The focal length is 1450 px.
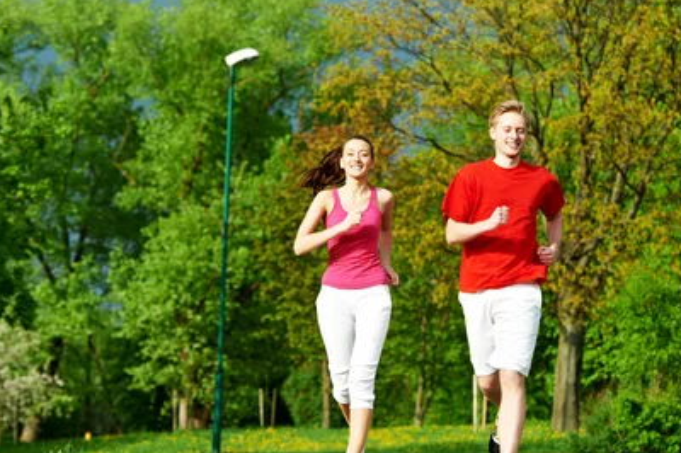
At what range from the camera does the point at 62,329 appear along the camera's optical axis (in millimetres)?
48588

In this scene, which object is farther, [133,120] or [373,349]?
[133,120]

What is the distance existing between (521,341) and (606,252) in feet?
66.9

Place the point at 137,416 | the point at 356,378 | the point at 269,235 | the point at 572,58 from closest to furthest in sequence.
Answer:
the point at 356,378 → the point at 572,58 → the point at 269,235 → the point at 137,416

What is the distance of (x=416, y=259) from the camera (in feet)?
97.5

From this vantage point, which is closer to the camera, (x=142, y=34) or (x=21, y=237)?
(x=21, y=237)

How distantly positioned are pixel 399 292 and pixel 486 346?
129ft

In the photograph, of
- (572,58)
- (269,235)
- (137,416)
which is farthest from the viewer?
(137,416)

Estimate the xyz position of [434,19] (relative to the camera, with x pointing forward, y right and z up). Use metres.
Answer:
(30.82, 2.02, 4.41)

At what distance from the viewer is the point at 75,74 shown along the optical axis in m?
53.0

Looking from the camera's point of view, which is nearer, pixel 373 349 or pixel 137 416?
pixel 373 349

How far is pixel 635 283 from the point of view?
29.5 meters

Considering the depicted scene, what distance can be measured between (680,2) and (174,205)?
2533 centimetres

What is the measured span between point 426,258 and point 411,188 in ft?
4.87

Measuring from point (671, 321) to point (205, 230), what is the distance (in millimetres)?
22321

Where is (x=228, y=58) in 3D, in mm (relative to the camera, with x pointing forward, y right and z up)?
(27532, -2115, 3183)

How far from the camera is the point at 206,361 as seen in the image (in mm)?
46863

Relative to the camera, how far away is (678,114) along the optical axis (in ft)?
94.2

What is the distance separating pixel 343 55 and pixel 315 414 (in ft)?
46.0

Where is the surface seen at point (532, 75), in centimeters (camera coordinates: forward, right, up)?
(3004, 399, 314)

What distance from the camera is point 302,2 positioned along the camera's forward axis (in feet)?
168

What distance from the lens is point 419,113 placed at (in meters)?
30.0

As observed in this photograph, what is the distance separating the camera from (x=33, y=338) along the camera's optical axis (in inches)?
2085
